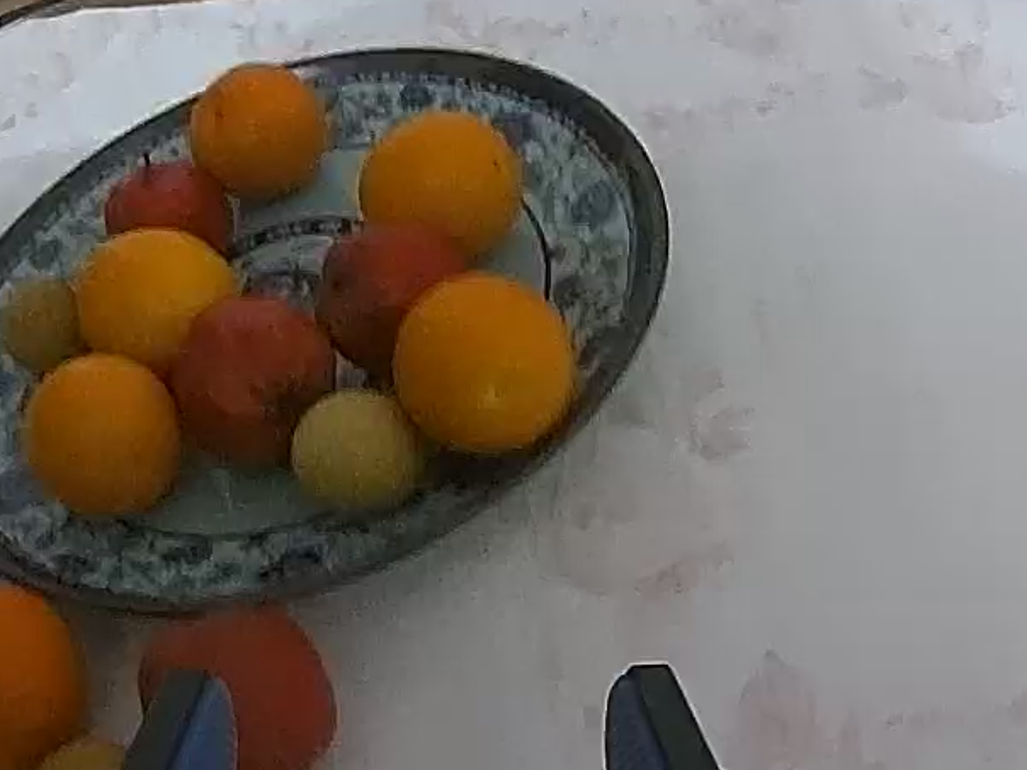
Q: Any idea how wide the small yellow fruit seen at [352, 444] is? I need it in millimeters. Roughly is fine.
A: 23
